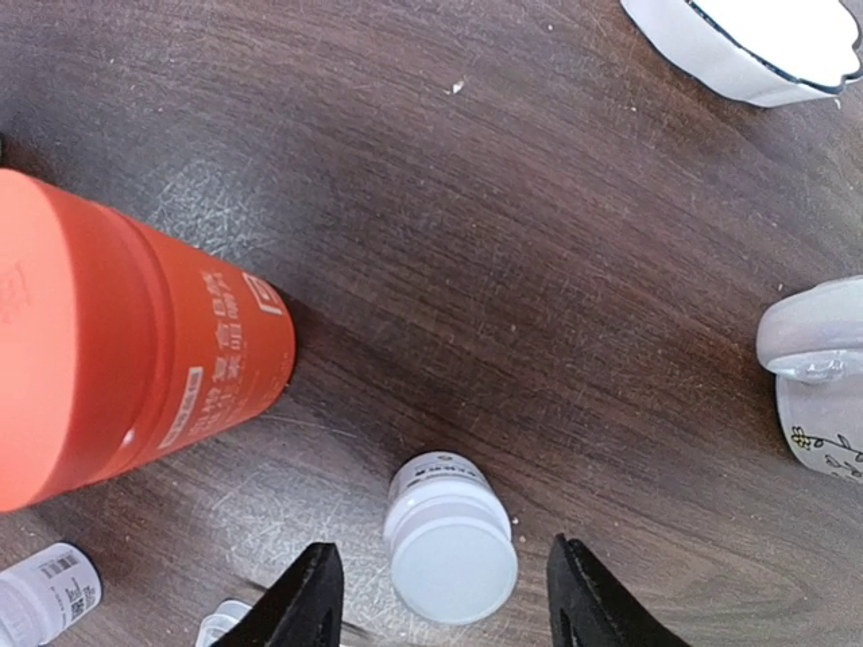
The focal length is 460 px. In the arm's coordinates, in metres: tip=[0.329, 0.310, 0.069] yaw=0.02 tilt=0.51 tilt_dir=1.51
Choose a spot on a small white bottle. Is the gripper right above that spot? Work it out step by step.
Small white bottle: pixel (448, 531)
Spot straight below the gripper: (445, 565)
Error right in the image: about 0.001 m
Error up in the image: about 0.010 m
Image right, in the arm's axes = (cos(yaw), sin(yaw)) = (cos(0.02), sin(0.02)) = (1.000, 0.020)
Image up, in the arm's axes = (-sin(yaw), cos(yaw)) = (-0.020, 1.000)
Move = error right * image right + error up * image up = 0.001 * (1.000, 0.020) + 0.010 * (-0.020, 1.000) = (0.001, 0.010) m
Goal = tip + move = (0.329, 0.310) + (0.001, 0.010) = (0.330, 0.320) m
Distance to move = sqrt(0.001^2 + 0.010^2) = 0.010 m
Lined up (within 0.02 m)? 0.010 < 0.02, so yes
